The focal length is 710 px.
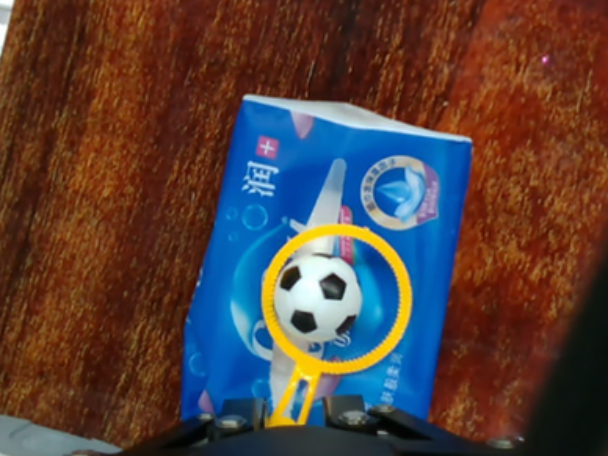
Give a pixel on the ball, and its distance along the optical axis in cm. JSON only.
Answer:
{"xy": [317, 300], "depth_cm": 26.8}

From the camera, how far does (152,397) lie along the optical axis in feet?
1.08

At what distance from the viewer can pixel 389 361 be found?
287 mm

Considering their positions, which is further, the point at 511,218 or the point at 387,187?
the point at 511,218

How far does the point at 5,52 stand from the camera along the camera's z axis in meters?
0.34

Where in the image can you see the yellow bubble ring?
[400,300]

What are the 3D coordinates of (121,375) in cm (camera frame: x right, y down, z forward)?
(-8.6, 6.9, 33.2)

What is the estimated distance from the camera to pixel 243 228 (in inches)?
11.00

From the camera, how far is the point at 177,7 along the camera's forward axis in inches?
13.03

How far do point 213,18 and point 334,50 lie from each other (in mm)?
58

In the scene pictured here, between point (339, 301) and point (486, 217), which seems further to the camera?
point (486, 217)

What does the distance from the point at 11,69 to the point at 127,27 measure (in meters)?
0.06

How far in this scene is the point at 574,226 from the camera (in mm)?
319

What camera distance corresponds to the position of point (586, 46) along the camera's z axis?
32.0 centimetres

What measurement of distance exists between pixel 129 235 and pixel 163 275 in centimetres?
2.5

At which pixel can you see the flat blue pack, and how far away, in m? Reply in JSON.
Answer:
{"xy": [386, 185], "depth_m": 0.287}

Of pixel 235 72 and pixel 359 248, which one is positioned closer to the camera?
pixel 359 248

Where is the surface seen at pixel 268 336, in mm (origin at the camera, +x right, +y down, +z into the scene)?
(-14, 43, 283)

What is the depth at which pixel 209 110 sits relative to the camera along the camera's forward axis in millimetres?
330

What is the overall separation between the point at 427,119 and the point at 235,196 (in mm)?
101
